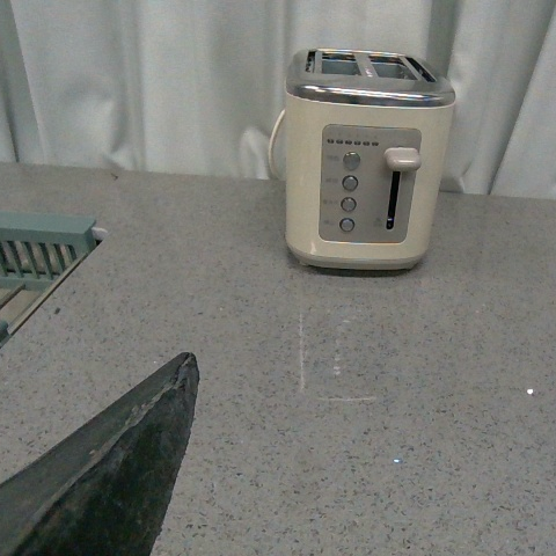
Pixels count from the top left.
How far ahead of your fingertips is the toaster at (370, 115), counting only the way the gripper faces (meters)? 0.330
